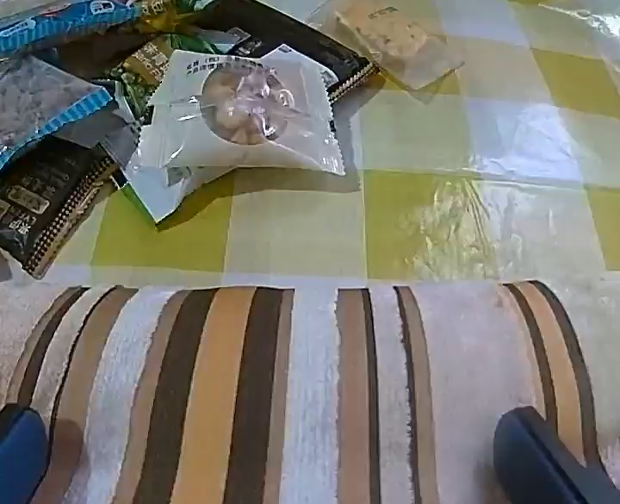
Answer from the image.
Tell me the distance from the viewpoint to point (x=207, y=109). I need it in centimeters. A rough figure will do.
Around 21 cm
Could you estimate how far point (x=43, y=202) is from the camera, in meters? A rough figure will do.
Around 0.21 m
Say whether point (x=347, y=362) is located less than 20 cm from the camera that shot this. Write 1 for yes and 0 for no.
1
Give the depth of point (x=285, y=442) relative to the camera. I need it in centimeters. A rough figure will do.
Around 11 cm
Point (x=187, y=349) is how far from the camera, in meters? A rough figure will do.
Around 0.12 m
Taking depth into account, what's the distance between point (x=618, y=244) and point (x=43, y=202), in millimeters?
Around 261 mm
